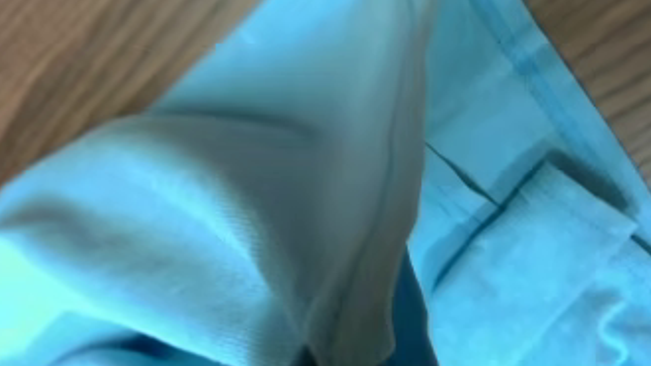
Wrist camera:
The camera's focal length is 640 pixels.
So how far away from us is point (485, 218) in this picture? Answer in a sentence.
I'd estimate 24.7 cm.
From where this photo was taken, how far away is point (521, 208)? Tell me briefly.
Depth: 23.6 cm.
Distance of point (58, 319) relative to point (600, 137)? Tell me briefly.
23.5 cm or so.
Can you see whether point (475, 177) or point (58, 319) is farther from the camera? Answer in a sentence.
Point (58, 319), it's more distant.
